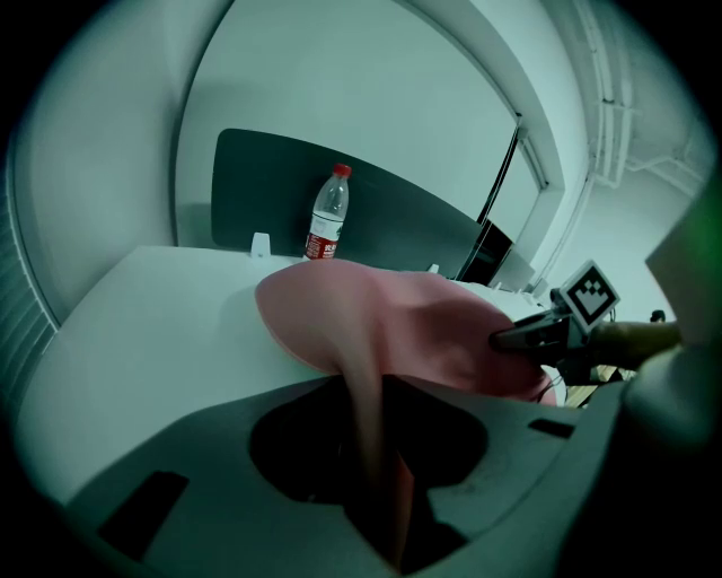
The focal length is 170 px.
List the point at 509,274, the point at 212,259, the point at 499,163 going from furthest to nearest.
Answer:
the point at 509,274 > the point at 499,163 > the point at 212,259

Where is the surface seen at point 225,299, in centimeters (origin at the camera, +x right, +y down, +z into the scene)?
(-21.6, 1.6, 23.0)

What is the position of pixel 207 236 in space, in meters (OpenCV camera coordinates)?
(-0.351, -0.122, 0.302)

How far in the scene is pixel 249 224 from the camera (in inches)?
11.98

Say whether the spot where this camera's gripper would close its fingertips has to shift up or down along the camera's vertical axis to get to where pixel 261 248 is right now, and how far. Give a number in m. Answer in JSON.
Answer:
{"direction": "up", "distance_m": 0.143}

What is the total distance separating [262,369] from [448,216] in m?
0.575

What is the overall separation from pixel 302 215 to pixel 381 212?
0.612 ft

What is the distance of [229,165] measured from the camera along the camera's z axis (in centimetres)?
22.4

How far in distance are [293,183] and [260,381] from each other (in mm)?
338

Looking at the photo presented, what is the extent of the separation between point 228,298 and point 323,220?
214 mm

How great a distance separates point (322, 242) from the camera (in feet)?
1.051

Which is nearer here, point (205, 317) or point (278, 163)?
point (205, 317)

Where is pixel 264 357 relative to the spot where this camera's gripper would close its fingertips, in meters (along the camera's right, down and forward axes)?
(-0.127, 0.031, 0.078)

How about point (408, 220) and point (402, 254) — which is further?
point (402, 254)

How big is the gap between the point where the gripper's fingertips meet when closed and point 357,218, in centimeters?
35.2

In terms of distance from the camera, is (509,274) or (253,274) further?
(509,274)

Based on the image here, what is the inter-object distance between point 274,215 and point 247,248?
0.099 m

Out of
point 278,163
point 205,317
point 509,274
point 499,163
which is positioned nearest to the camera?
point 205,317

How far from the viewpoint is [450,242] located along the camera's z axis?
52.6cm

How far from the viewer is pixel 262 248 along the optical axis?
0.338 metres

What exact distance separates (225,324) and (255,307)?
0.055 m

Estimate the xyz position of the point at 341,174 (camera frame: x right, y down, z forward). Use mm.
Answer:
(-34, -208, 271)

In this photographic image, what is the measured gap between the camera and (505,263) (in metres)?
0.743

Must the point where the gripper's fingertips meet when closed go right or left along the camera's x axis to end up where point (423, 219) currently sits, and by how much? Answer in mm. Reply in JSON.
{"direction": "right", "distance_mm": 170}

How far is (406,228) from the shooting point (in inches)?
17.41

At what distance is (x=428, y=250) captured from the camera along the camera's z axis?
0.515m

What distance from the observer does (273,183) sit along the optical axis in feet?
0.906
